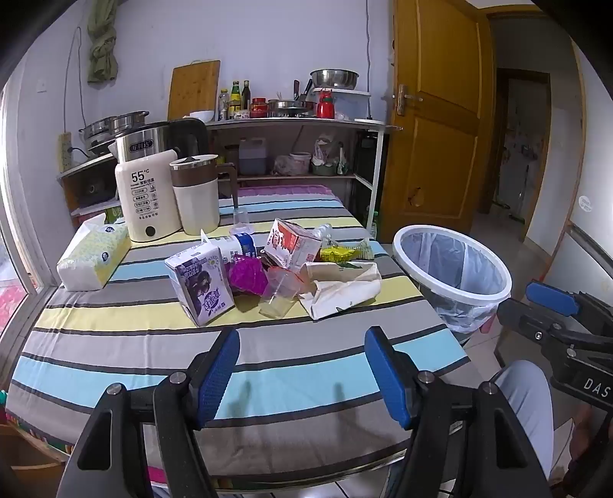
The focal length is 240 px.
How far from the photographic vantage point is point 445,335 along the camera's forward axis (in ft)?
0.733

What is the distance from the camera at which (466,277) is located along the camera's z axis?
42.4 centimetres

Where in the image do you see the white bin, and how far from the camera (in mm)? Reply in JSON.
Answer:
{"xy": [452, 263], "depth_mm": 460}

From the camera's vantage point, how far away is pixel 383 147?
1.171m

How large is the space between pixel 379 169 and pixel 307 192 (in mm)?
390

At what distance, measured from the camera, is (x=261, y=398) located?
0.168 metres

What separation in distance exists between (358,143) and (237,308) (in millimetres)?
1383

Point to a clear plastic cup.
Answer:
(279, 292)

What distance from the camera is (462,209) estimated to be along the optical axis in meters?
1.350

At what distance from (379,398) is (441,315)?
0.191m

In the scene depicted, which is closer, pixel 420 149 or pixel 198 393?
pixel 198 393

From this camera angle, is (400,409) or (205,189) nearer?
(400,409)

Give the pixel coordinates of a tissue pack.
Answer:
(93, 253)

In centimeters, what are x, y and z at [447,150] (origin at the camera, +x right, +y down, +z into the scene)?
(87.2, -71.1, 110.3)

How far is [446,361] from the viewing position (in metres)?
0.194

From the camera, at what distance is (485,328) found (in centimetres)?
80.5

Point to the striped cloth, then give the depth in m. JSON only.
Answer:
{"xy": [115, 337], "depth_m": 0.197}

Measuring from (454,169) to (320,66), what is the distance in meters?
1.052

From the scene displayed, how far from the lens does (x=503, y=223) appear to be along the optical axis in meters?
2.112

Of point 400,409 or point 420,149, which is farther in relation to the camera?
point 420,149

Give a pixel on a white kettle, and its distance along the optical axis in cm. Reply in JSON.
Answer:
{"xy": [148, 199], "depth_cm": 34.3}

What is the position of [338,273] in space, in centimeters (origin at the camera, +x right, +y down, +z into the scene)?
(3.8, 0.6, 25.7)

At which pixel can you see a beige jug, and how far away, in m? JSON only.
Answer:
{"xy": [197, 193], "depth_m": 0.354}
